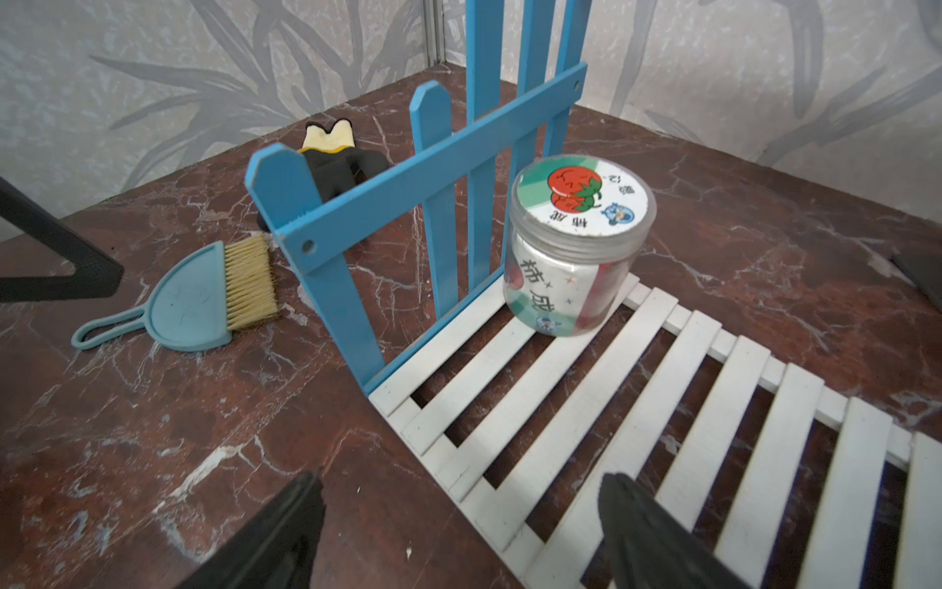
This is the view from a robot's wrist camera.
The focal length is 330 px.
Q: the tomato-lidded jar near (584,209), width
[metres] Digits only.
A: 0.074
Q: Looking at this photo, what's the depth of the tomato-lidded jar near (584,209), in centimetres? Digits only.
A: 18.8
